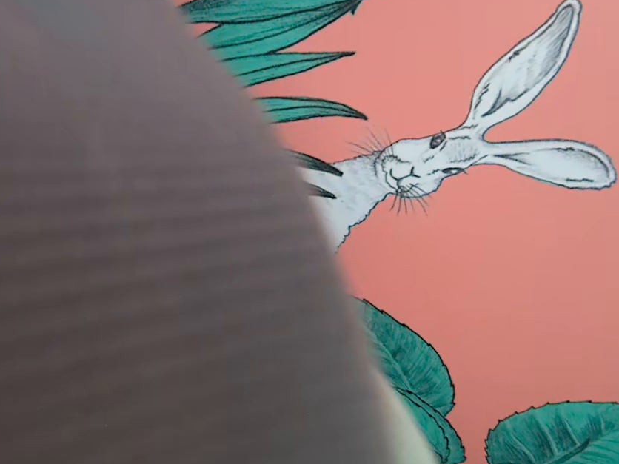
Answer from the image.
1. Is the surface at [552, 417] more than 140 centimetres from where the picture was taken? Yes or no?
No
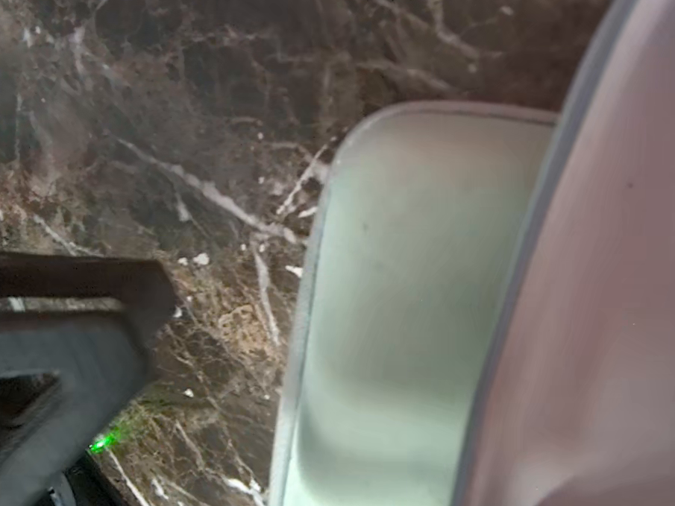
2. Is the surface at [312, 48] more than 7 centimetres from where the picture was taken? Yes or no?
Yes
